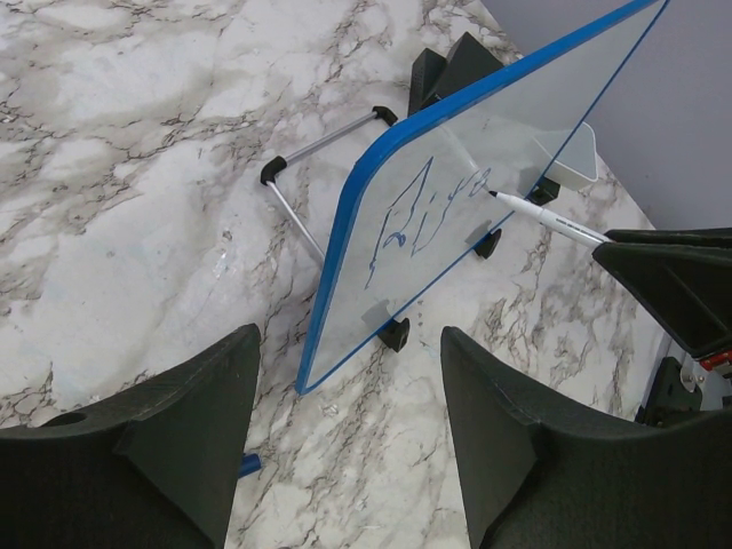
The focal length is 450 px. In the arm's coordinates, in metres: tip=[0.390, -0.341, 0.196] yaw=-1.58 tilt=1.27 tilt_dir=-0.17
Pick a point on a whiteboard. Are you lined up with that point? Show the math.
Whiteboard: pixel (415, 211)
Where the gripper would land if lowered straight down: (236, 391)
Offset right in the picture: about 0.036 m
Offset up in the picture: about 0.063 m
Picture right, in the arm's axes = (cos(yaw), sin(yaw)) = (cos(-1.58), sin(-1.58)) = (-0.009, -1.000)
Picture up, in the arm's axes = (-sin(yaw), cos(yaw)) = (1.000, -0.009)
Move = offset right * picture right + offset up * picture up = 0.036 * (-0.009, -1.000) + 0.063 * (1.000, -0.009) = (0.063, -0.037) m
New position = tip + move = (0.390, -0.341) + (0.063, -0.037) = (0.453, -0.378) m
Distance to move = sqrt(0.063^2 + (-0.037)^2) = 0.073 m
Lined up (within 0.02 m)? 0.073 >= 0.02, so no
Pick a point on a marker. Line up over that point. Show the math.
Marker: pixel (583, 235)
Where the gripper would land if lowered straight down: (236, 391)
Offset right in the picture: about 0.164 m
Offset up in the picture: about 0.087 m
Picture right, in the arm's axes = (cos(yaw), sin(yaw)) = (cos(-1.58), sin(-1.58)) = (-0.009, -1.000)
Picture up, in the arm's axes = (-sin(yaw), cos(yaw)) = (1.000, -0.009)
Move = offset right * picture right + offset up * picture up = 0.164 * (-0.009, -1.000) + 0.087 * (1.000, -0.009) = (0.086, -0.165) m
New position = tip + move = (0.390, -0.341) + (0.086, -0.165) = (0.476, -0.506) m
Distance to move = sqrt(0.086^2 + (-0.165)^2) = 0.186 m
Lined up before the move (within 0.02 m)? 0.186 >= 0.02, so no
